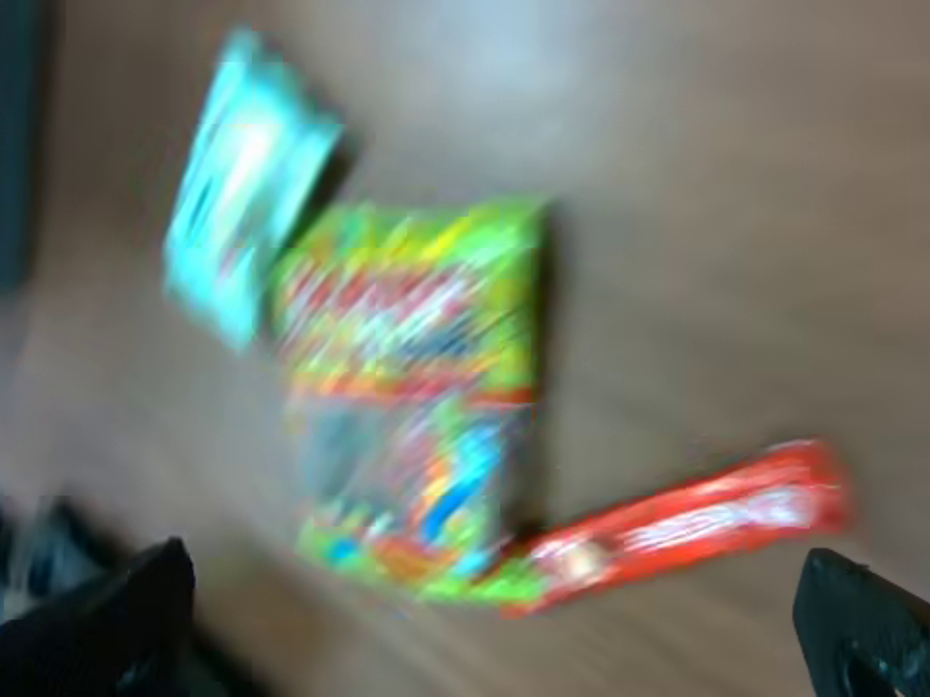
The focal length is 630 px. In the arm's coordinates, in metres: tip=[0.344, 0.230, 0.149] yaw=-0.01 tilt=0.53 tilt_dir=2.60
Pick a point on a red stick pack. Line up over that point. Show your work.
Red stick pack: at (694, 523)
Where the gripper would land: (690, 377)
Error right in the image ≈ 0.007 m
Error up in the image ≈ -0.052 m
Image right, in the arm's axes = (cos(yaw), sin(yaw)) = (cos(-0.01), sin(-0.01)) = (1.000, -0.010)
Image up, in the arm's axes = (-sin(yaw), cos(yaw)) = (0.010, 1.000)
Move = error right × image right + error up × image up = 0.007 × (1.000, -0.010) + (-0.052) × (0.010, 1.000) = (0.006, -0.052) m
New position = tip + move = (0.344, 0.230) + (0.006, -0.052) = (0.350, 0.178) m
Length of the move = √(0.006² + (-0.052)²) = 0.052 m
Lined up before moving (within 0.02 m)? 0.052 ≥ 0.02, so no
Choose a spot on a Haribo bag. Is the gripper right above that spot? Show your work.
Haribo bag: at (413, 390)
Where the gripper would land: (690, 377)
Error right in the image ≈ -0.108 m
Error up in the image ≈ -0.012 m
Image right, in the arm's axes = (cos(yaw), sin(yaw)) = (cos(-0.01), sin(-0.01)) = (1.000, -0.010)
Image up, in the arm's axes = (-sin(yaw), cos(yaw)) = (0.010, 1.000)
Move = error right × image right + error up × image up = -0.108 × (1.000, -0.010) + (-0.012) × (0.010, 1.000) = (-0.108, -0.011) m
New position = tip + move = (0.344, 0.230) + (-0.108, -0.011) = (0.236, 0.219) m
Length of the move = √((-0.108)² + (-0.011)²) = 0.109 m
Lined up (within 0.02 m)? 0.109 ≥ 0.02, so no
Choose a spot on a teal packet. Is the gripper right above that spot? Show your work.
Teal packet: at (250, 184)
Where the gripper would land: (690, 377)
Error right in the image ≈ -0.203 m
Error up in the image ≈ 0.076 m
Image right, in the arm's axes = (cos(yaw), sin(yaw)) = (cos(-0.01), sin(-0.01)) = (1.000, -0.010)
Image up, in the arm's axes = (-sin(yaw), cos(yaw)) = (0.010, 1.000)
Move = error right × image right + error up × image up = -0.203 × (1.000, -0.010) + 0.076 × (0.010, 1.000) = (-0.202, 0.078) m
New position = tip + move = (0.344, 0.230) + (-0.202, 0.078) = (0.142, 0.308) m
Length of the move = √((-0.202)² + 0.078²) = 0.217 m
Lined up (within 0.02 m)? 0.217 ≥ 0.02, so no
